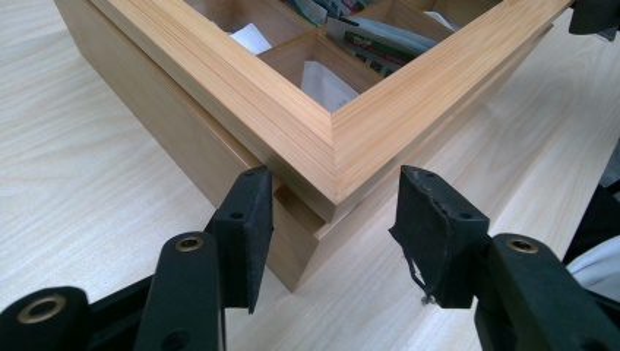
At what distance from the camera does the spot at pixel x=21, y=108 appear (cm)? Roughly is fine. Roughly 20 cm.
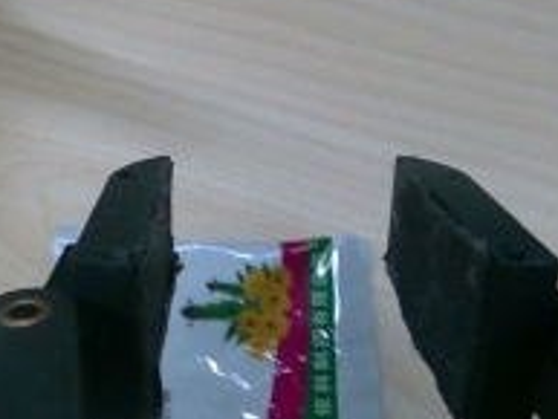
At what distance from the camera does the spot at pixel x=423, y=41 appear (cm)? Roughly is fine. Roughly 21 cm.
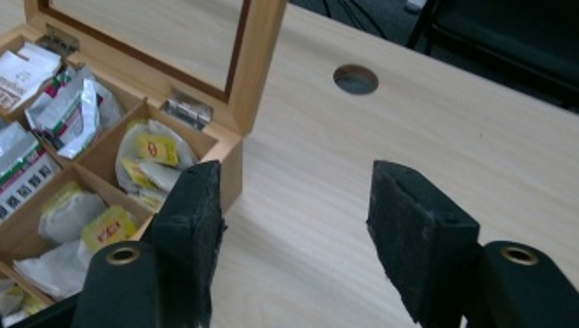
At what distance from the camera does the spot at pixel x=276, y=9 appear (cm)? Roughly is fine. Roughly 22 cm.
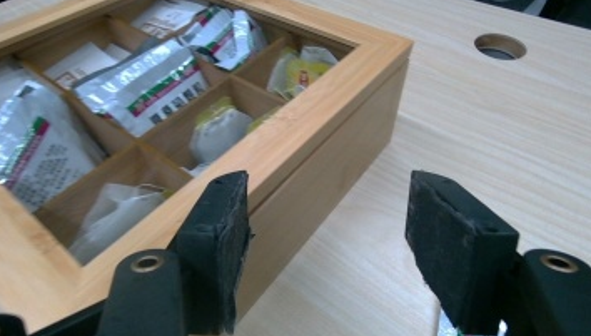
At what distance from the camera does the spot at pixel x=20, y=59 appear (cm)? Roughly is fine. Roughly 25 cm.
